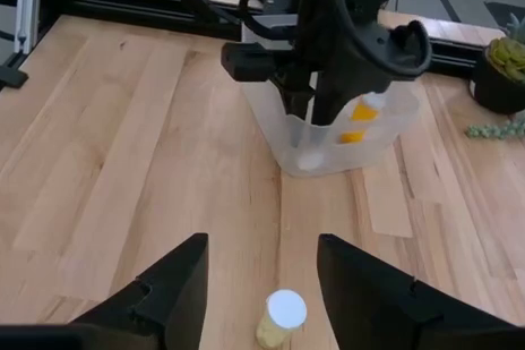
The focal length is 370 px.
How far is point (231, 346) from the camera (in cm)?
28.1
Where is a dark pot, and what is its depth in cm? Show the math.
Pixel: (502, 95)
Endpoints: (474, 71), (522, 108)
Size in the image = √((522 - 474)² + (108 - 71)²) = 61 px
Physical size ≈ 7.7 cm
Depth = focal length × physical size / size in the image = 370 × 7.7 / 61 = 46.7 cm
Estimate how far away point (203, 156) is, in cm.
39.7
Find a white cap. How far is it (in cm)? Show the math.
Pixel: (286, 305)
Endpoints: (267, 309), (306, 309)
Size in the image = 306 - 267 = 39 px
Physical size ≈ 2.5 cm
Depth = focal length × physical size / size in the image = 370 × 2.5 / 39 = 23.7 cm
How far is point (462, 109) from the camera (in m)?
0.51
